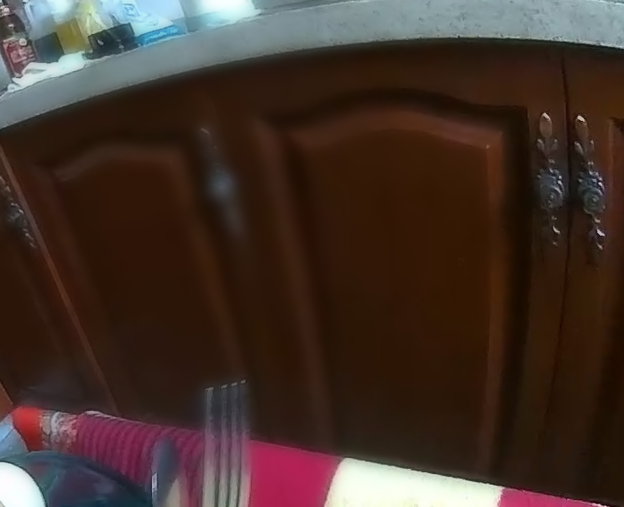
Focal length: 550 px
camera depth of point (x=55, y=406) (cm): 113.6
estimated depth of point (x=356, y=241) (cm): 68.4
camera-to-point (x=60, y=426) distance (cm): 37.3
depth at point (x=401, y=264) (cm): 67.7
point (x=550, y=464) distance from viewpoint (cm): 71.7
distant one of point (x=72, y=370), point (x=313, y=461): point (x=72, y=370)
